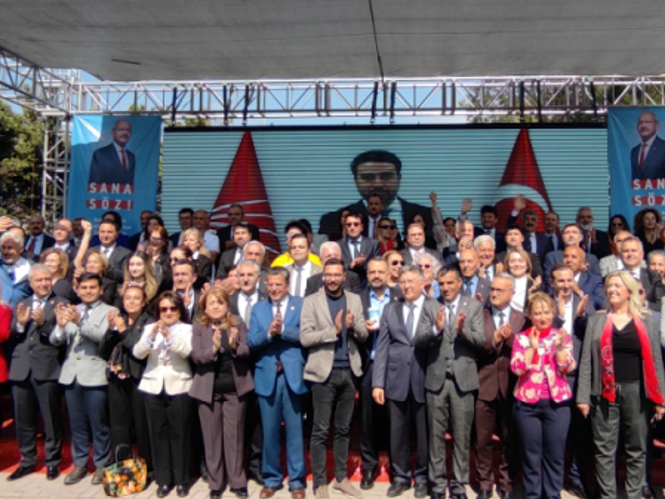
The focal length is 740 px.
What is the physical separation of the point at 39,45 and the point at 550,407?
840cm

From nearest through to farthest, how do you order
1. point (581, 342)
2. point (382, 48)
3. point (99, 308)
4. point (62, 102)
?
point (581, 342) → point (99, 308) → point (382, 48) → point (62, 102)

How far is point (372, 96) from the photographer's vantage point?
37.3ft

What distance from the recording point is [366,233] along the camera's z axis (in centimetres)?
847

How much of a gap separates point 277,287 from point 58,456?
6.89 feet

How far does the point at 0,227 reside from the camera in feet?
21.3

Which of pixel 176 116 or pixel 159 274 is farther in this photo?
pixel 176 116

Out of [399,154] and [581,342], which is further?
[399,154]

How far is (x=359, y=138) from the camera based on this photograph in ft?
35.8

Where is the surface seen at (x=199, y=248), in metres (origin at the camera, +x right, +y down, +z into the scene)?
(-1.15, -0.02, 6.57)

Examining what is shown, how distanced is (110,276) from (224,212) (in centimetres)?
541

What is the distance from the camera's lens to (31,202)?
17536mm

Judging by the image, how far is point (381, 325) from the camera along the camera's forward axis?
4.79 m

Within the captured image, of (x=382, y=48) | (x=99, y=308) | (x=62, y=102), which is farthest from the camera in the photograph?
(x=62, y=102)

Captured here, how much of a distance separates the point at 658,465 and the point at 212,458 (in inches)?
120

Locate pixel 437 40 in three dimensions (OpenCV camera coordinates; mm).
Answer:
(1359, -2680, 9216)

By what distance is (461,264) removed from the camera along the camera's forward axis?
5221 mm

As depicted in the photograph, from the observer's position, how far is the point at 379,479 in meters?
5.24

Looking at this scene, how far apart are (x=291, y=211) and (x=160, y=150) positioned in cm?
226

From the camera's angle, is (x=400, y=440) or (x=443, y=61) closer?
(x=400, y=440)

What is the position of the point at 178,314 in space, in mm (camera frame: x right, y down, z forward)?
(-1021, 430, 5072)

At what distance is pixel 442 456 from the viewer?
15.3 feet

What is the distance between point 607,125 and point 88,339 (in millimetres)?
8067
